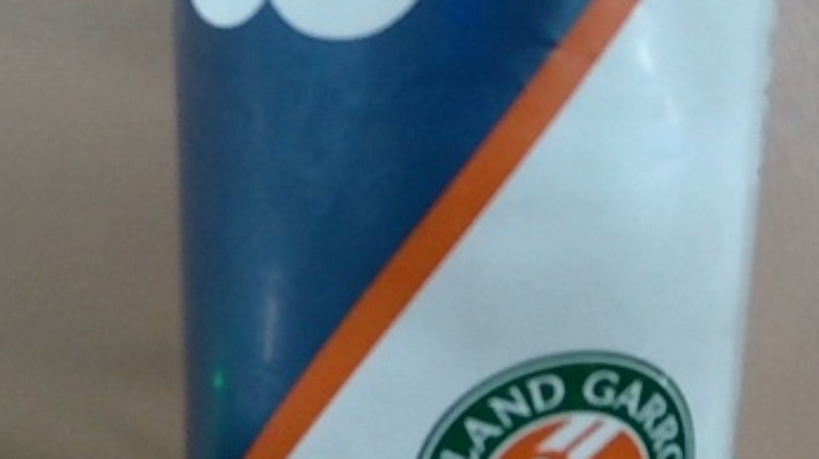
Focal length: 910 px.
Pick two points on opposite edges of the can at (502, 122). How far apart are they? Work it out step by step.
Real span ≈ 5.9 cm
Edges: (180, 122), (761, 122)
Span in the image = 761 - 180 = 581 px
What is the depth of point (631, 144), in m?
0.085
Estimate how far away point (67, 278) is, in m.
0.276
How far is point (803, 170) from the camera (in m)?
0.268
